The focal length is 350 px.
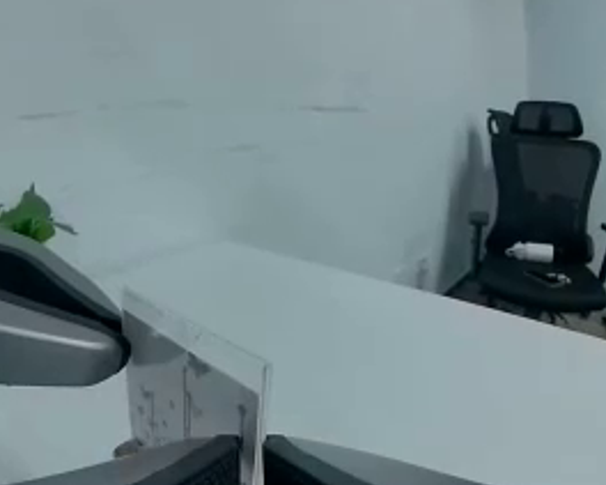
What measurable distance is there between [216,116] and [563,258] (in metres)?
1.603

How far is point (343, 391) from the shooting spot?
33.2cm

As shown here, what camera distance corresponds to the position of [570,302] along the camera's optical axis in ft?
3.624

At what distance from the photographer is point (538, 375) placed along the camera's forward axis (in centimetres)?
32.8

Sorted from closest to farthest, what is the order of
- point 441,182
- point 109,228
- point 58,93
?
1. point 58,93
2. point 109,228
3. point 441,182

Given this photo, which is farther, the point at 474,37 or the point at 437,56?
the point at 474,37

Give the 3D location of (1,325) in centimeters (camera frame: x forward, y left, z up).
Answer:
(10.7, 12.0, -3.2)

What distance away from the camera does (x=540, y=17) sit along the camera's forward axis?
5.901 feet

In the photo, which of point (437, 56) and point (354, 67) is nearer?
point (354, 67)

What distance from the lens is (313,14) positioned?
0.917 m

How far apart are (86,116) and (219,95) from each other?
0.994 ft

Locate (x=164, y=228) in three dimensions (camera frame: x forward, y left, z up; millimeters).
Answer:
(695, 292, 31)

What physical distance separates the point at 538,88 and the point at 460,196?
2.994 feet

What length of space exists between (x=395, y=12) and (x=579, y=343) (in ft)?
4.358

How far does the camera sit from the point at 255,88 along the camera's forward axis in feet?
2.679

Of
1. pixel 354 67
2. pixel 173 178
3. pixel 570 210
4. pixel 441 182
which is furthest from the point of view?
pixel 441 182

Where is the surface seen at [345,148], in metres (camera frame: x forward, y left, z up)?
(1.110, -0.139, 0.304)

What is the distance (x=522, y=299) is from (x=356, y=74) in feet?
3.355

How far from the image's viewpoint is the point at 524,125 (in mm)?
1555

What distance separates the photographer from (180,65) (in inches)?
26.04

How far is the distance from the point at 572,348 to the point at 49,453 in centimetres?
57.9

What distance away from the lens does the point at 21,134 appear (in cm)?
46.6

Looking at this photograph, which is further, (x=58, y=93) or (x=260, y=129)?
(x=260, y=129)
